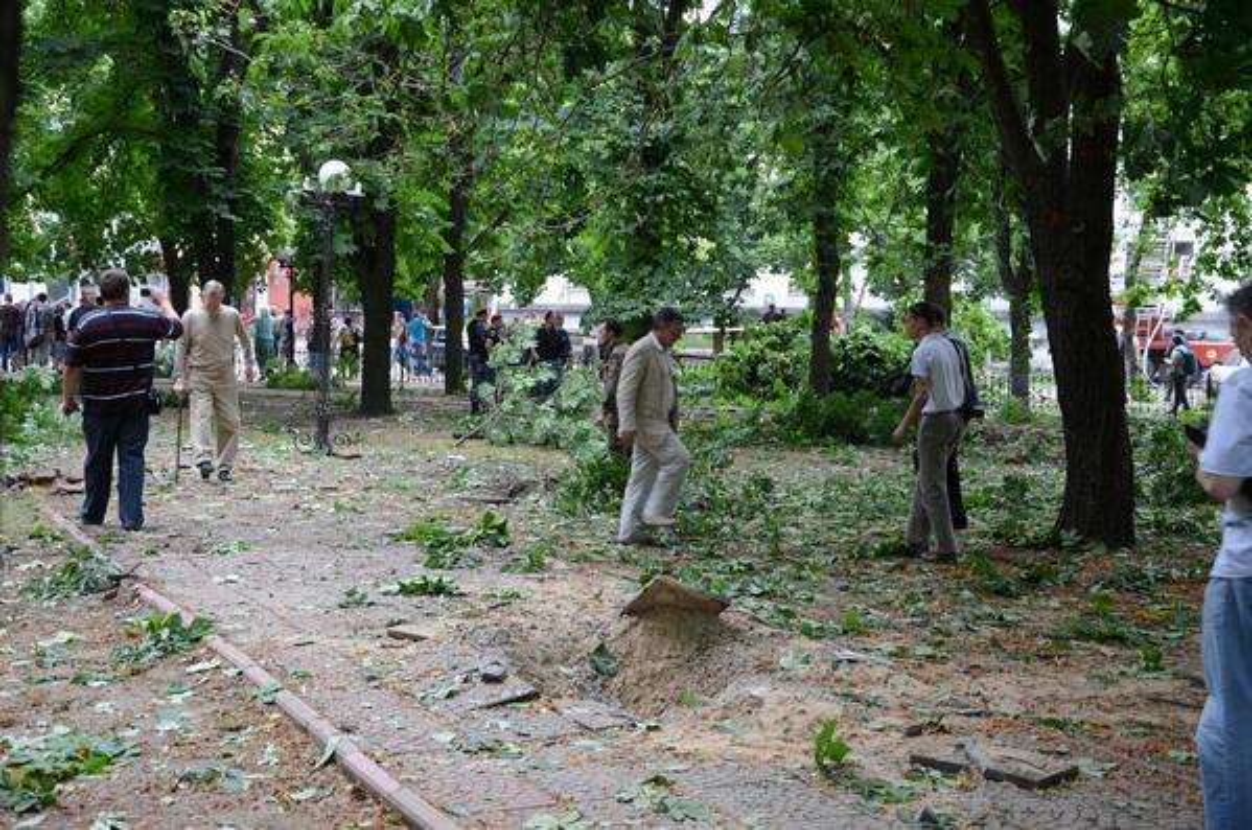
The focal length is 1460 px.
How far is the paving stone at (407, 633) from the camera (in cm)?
812.1
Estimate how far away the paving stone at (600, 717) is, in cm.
671.5
